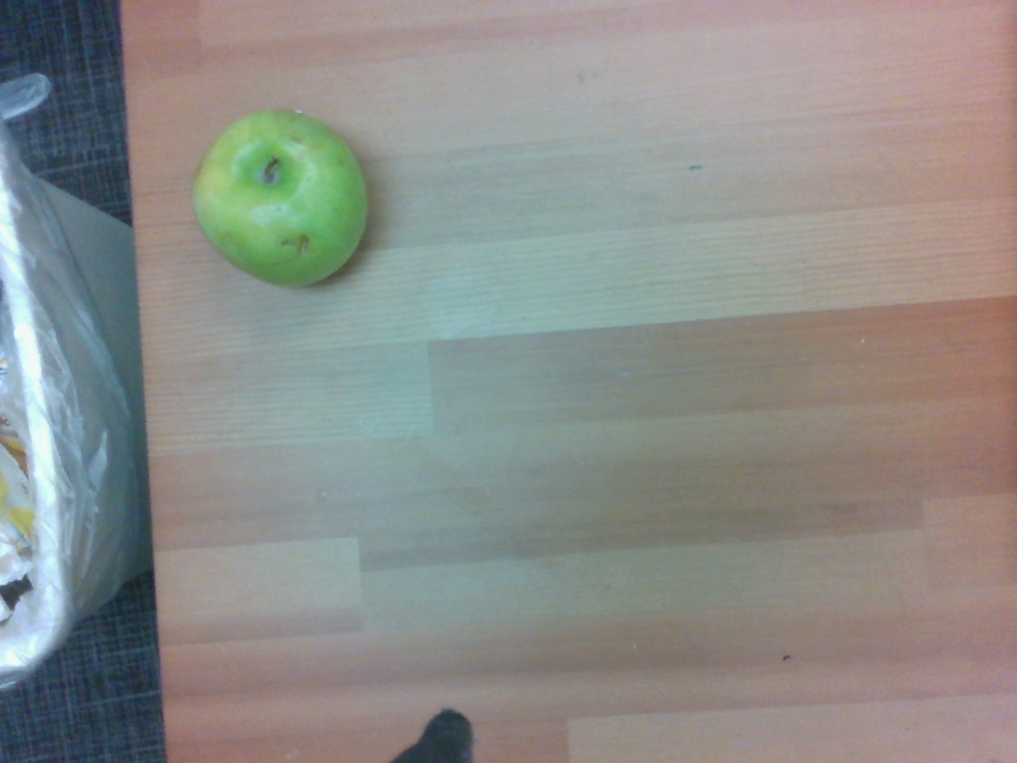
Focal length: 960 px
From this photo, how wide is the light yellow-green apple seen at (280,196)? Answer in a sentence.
The width across the light yellow-green apple seen at (280,196) works out to 2.8 in.
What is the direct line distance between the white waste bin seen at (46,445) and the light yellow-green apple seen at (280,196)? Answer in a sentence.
The real-world distance between the white waste bin seen at (46,445) and the light yellow-green apple seen at (280,196) is approximately 9.4 in.
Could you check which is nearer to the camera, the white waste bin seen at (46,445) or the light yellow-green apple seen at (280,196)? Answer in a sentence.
Looking at the white waste bin seen at (46,445) and the light yellow-green apple seen at (280,196), the camera sits closer to the light yellow-green apple.
